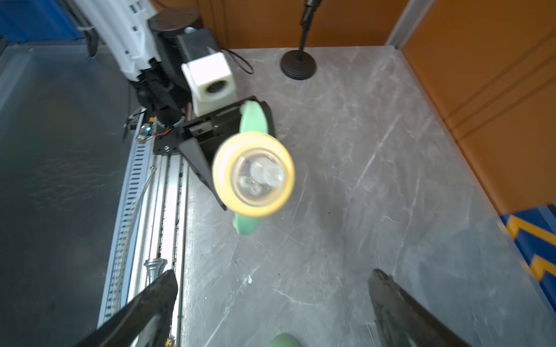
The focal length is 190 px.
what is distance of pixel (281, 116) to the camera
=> around 21.3 in
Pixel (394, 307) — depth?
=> around 3.0 in
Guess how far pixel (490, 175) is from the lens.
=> around 19.8 in
